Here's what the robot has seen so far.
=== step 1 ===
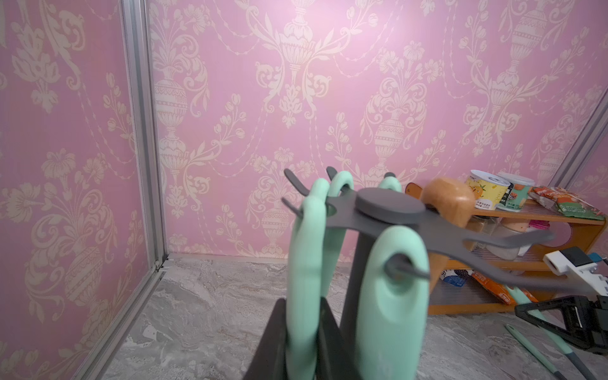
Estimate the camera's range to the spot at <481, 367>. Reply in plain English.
From the viewpoint of this photo, the spot at <481, 367> is 457 millimetres away.
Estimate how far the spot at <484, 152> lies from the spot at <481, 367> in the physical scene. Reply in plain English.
Measured in 3D, the distance from the spot at <481, 367> to the spot at <484, 152> is 512 millimetres.
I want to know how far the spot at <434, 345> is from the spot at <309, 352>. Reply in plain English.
Between the spot at <434, 345> and the spot at <309, 352>, the distance is 590 millimetres.
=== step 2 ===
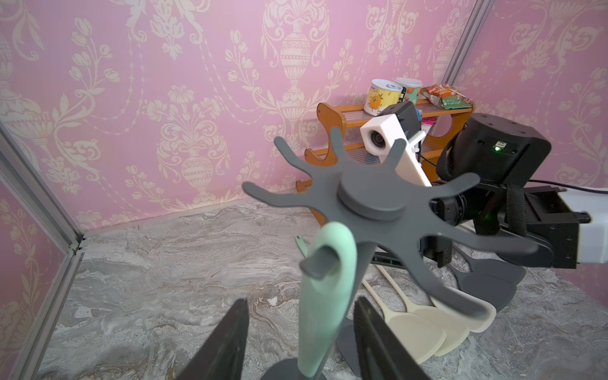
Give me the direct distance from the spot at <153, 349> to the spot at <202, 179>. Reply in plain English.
The spot at <153, 349> and the spot at <202, 179> sit about 379 millimetres from each other.
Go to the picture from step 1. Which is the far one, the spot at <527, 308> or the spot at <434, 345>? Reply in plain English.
Seen from the camera, of the spot at <527, 308> and the spot at <434, 345> the further one is the spot at <434, 345>.
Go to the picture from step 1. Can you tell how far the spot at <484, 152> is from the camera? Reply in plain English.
The estimated depth of the spot at <484, 152> from the camera is 626 millimetres.
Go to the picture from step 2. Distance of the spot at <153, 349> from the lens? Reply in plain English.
The camera is separated from the spot at <153, 349> by 370 millimetres.
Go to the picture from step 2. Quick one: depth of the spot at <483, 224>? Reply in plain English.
By my estimate, the spot at <483, 224> is 231 millimetres from the camera.
